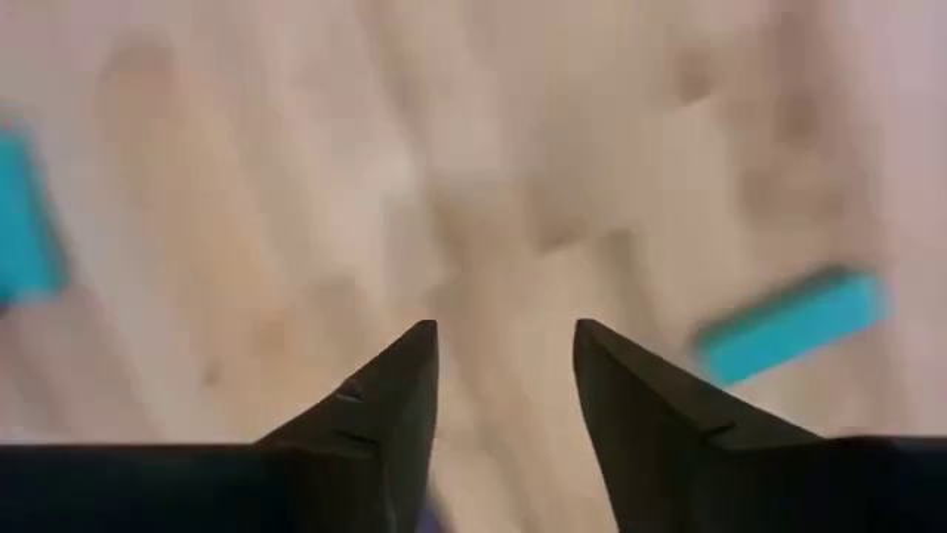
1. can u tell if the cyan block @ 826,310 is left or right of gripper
right
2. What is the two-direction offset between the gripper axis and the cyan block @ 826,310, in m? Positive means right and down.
[0.145, 0.037]
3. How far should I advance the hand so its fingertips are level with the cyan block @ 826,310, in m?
0.093
